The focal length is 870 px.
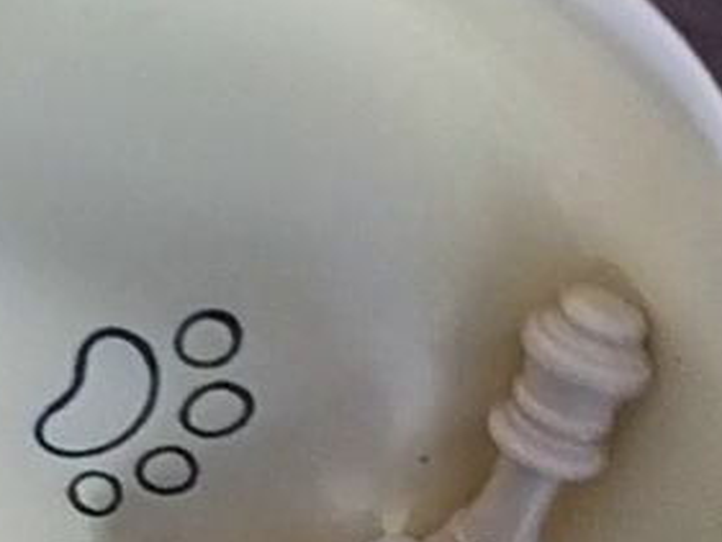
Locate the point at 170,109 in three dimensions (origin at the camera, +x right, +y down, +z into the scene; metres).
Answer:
(-0.018, -0.015, 0.081)

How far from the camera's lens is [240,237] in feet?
0.30

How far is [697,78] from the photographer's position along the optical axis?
6.4cm

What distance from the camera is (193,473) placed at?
0.334ft

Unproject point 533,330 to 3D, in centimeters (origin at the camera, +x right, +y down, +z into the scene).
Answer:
(1.9, 0.7, 9.7)

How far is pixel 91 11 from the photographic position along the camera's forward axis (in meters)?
0.07

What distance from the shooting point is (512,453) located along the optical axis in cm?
10.0

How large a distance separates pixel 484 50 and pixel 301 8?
18mm

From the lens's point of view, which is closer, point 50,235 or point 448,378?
point 50,235

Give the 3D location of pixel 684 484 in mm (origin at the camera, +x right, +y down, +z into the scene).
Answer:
(36, 25, 92)

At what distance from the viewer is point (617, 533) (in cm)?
10.1

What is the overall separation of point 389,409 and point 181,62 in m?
0.05

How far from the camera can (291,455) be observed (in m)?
0.10

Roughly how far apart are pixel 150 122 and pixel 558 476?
6.1 centimetres

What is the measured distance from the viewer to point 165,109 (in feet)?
0.27

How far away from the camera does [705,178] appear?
7.2 cm

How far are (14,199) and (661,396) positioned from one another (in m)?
0.07

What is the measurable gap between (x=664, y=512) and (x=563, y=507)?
0.64 inches
